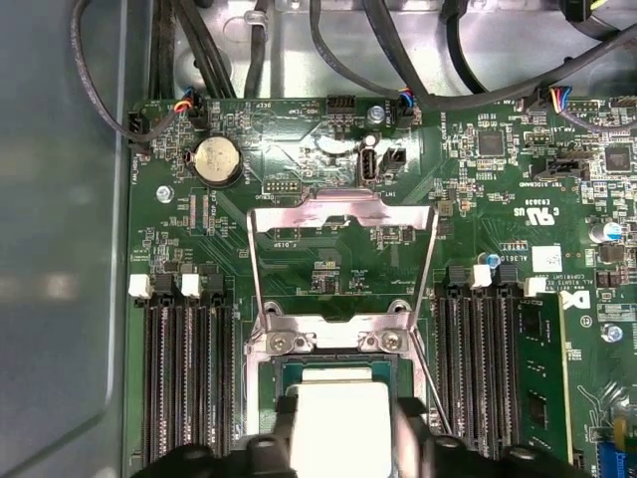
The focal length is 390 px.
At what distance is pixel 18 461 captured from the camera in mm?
111

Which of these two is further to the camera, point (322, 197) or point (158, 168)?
point (158, 168)

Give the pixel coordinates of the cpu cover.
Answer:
(342,213)

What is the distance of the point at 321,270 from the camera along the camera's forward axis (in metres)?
0.17

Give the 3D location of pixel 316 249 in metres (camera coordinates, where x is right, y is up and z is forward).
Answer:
(-0.001, -0.002, 0.173)

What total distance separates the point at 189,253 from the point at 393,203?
9.2 centimetres

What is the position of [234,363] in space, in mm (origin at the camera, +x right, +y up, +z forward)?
(-36, -51, 167)

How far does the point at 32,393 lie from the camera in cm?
11.7

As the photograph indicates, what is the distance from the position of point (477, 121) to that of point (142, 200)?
155mm

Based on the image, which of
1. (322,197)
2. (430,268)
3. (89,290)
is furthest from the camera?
(430,268)

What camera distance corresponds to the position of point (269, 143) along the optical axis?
177 mm

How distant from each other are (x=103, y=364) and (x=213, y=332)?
0.04m

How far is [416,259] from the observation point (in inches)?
6.80

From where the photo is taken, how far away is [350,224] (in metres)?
0.17

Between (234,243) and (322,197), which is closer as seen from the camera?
(322,197)

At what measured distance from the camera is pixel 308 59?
0.642ft

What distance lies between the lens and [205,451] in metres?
0.10

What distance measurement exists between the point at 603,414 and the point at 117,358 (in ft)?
0.68
